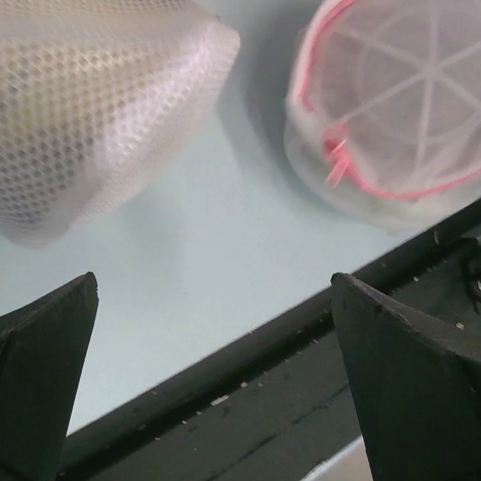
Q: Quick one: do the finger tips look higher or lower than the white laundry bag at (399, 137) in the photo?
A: lower
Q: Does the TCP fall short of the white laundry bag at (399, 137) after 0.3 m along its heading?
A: nope
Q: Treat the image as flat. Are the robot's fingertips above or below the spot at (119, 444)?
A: above
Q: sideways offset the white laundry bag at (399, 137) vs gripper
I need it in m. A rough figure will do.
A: right 0.13 m
